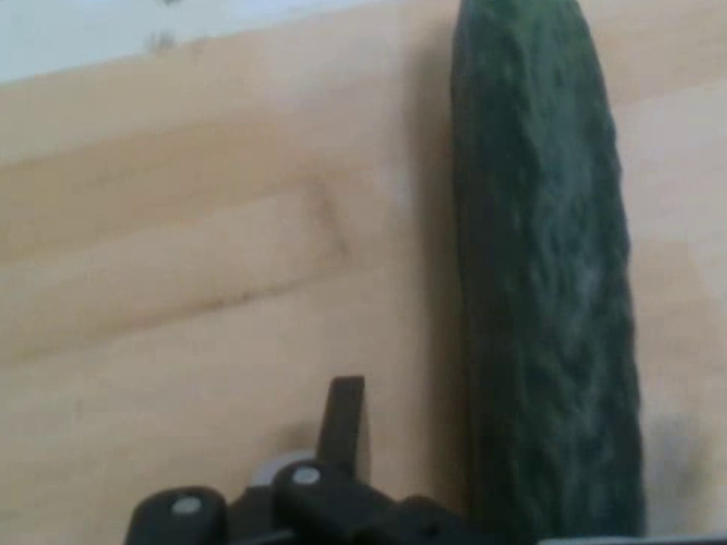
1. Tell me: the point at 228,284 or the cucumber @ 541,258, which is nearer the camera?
cucumber @ 541,258
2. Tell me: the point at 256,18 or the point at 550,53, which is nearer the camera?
point at 550,53
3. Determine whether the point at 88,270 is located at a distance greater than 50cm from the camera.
no
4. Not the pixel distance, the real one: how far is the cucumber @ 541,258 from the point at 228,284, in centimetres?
7.7
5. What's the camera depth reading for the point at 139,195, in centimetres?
22.7
